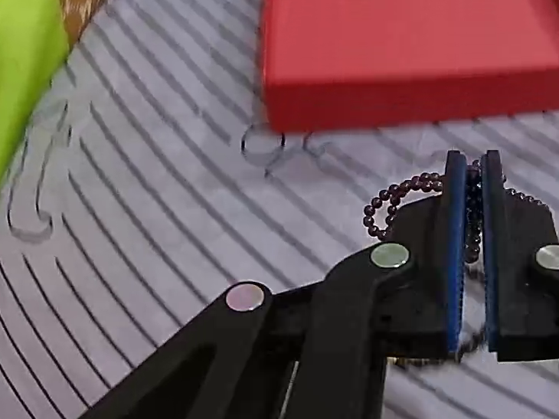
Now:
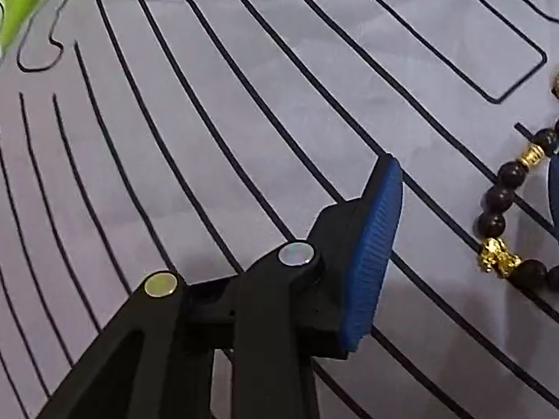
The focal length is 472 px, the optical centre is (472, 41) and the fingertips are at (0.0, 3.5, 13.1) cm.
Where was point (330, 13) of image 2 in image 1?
[255, 199]
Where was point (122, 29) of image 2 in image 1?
[98, 207]
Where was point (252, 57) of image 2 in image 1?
[207, 234]
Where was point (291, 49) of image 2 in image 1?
[232, 229]
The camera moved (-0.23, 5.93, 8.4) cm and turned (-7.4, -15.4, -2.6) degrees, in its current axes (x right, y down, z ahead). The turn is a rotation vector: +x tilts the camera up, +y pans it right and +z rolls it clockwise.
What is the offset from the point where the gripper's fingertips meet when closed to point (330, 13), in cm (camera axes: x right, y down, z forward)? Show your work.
In image 1: (255, 199)
Lens distortion: too large to triangulate
Depth by eye ≈ 16.8 cm
Right of the camera = (x - centre x) · depth / focal length = (330 - 472) · 16.8 / 472 = -5.1 cm
Down from the camera = (y - centre y) · depth / focal length = (13 - 41) · 16.8 / 472 = -1.0 cm
From the fingertips = (right, down, depth) - fingertips = (-5.1, -1.0, 16.8) - (0.0, 3.5, 13.1) = (-5.1, -4.5, 3.7) cm
Between the fingers? no
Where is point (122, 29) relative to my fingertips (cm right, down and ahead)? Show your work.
In image 1: (98, 207)
Lens distortion: too large to triangulate
Depth by eye ≈ 15.6 cm
Right of the camera ≈ -14.5 cm
Down from the camera ≈ -0.5 cm
From the fingertips = (right, down, depth) - fingertips = (-14.5, -0.5, 15.6) - (0.0, 3.5, 13.1) = (-14.5, -4.0, 2.5) cm
Between the fingers? no
